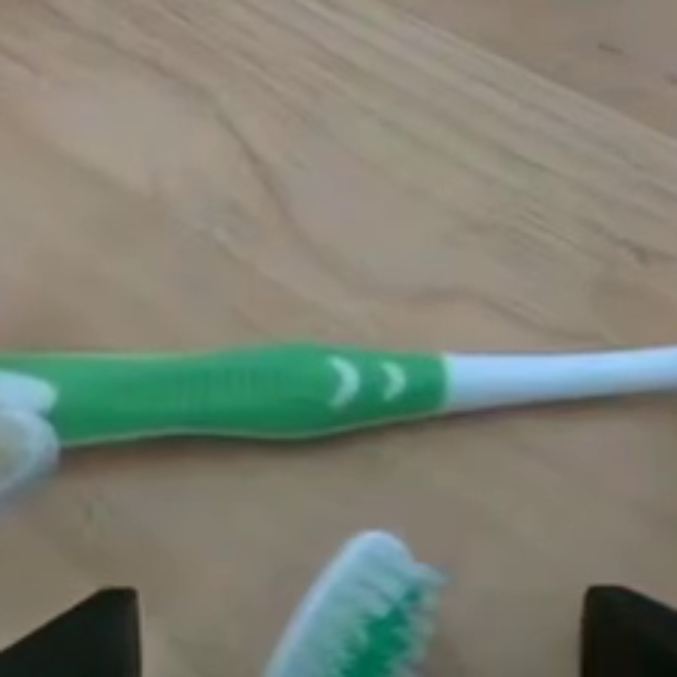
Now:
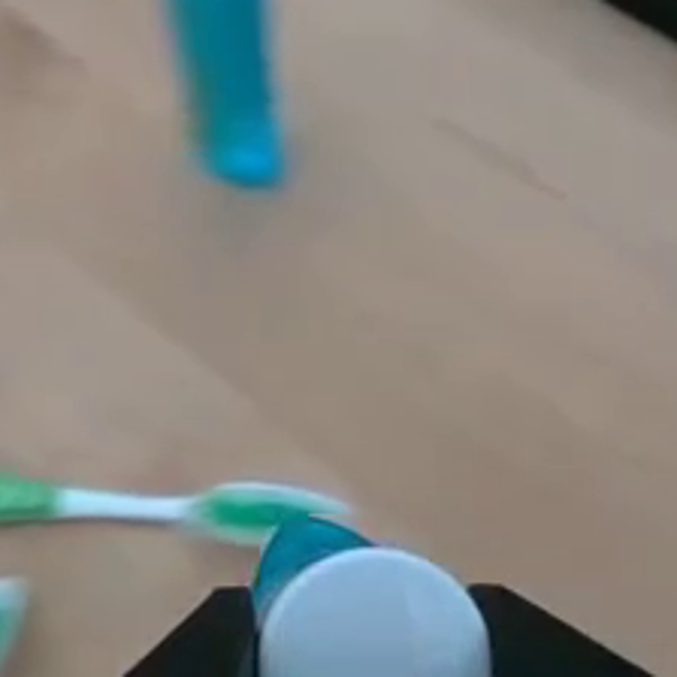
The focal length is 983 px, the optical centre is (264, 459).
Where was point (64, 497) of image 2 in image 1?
[455, 374]
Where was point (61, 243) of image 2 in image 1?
out of view
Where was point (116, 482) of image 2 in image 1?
[533, 336]
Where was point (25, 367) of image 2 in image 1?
[318, 167]
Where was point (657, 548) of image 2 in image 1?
out of view
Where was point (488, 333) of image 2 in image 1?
out of view
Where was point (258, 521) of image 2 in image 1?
out of view
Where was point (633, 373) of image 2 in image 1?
out of view
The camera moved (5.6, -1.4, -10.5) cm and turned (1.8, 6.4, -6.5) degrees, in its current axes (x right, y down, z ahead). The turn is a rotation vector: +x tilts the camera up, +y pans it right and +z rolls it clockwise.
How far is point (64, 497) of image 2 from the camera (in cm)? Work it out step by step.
Match in image 1: (455, 374)
Lens distortion: small
With the camera's turn undone = (455, 374) rotated by (-1.8, -6.4, 6.5) degrees = (349, 422)
Disparity in x = 349 - 64 = 285 px
Pixels from centre = 349 - 264 = 85 px
Depth = (focal length * move right - pixels from centre * move ahead) / disparity = (983 * 5.6 - 85 * (-10.5)) / 285 = (5504.8 - (-892.5)) / 285 = 6397.3 / 285 = 22.4 cm
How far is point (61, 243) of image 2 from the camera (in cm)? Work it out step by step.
Match in image 1: out of view, so can't triangulate
Estimated depth: about 25.9 cm
